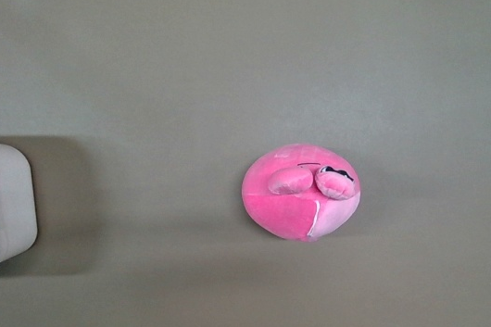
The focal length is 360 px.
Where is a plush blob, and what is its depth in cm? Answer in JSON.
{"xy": [300, 189], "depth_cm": 46.9}
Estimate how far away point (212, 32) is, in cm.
61.2
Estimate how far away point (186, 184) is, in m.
0.65
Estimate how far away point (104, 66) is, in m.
0.62
